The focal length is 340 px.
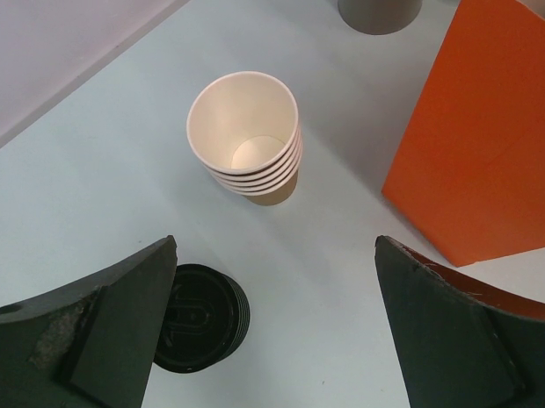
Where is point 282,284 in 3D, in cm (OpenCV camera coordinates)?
(1.1, 8.5, 36.2)

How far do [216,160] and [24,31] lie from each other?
31.9 cm

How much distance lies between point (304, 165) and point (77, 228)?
283 mm

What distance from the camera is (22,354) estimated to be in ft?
0.202

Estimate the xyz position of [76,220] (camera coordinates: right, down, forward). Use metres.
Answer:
(-0.239, 0.020, 0.420)

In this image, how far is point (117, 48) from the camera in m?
0.498

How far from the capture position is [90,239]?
410 mm

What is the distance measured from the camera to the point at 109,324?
0.092 m

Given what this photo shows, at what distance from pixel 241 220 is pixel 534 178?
0.275 m

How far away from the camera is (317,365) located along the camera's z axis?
336 mm

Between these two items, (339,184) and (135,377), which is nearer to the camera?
(135,377)

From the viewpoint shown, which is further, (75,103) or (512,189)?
(75,103)

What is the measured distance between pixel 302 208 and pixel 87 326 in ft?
1.020

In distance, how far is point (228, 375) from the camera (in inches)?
13.58

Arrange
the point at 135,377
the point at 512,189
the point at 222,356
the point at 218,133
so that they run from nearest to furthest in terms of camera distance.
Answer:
the point at 135,377 → the point at 512,189 → the point at 222,356 → the point at 218,133

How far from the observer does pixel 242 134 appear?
344 millimetres

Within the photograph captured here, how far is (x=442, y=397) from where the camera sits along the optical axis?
0.292 ft

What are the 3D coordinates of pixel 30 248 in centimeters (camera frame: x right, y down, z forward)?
(-29.4, 5.5, 41.8)

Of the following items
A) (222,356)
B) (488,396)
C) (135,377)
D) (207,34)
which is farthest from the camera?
(207,34)

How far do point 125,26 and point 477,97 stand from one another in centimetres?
49.8

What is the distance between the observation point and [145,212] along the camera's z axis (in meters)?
0.409

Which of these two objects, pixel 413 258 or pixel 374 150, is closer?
pixel 413 258

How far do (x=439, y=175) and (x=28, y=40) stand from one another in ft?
1.626
